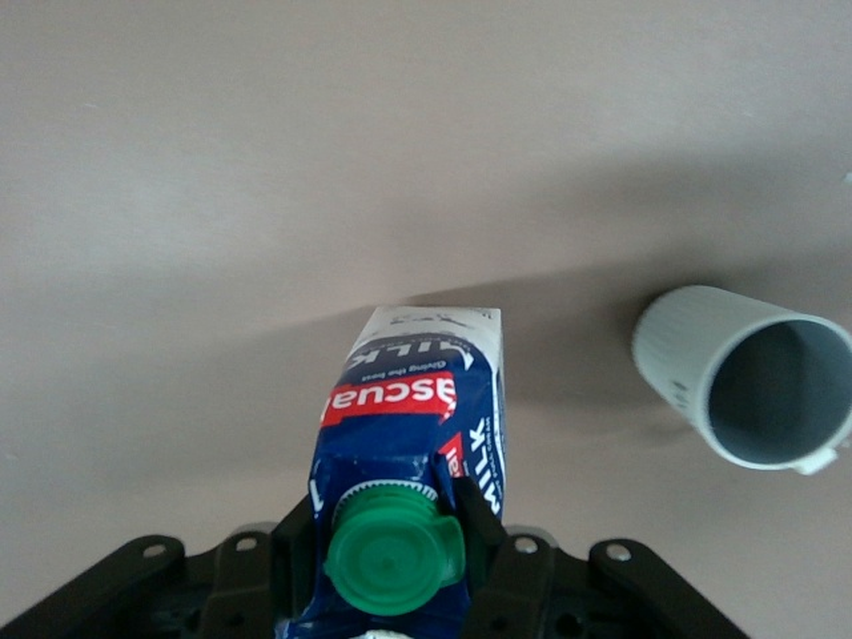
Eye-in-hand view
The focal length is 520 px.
If this photo were flipped left to right, would the green cap at pixel (394, 551) appear to the right or left of the cup?
=> right
Advising a photographer using on-camera flash on two matching objects: which risks being overexposed, the cup or the green cap at pixel (394, 551)?
=> the green cap
If someone behind the camera can't find the cup, should I say check to the left or right of the green cap at pixel (394, 551)?
=> right
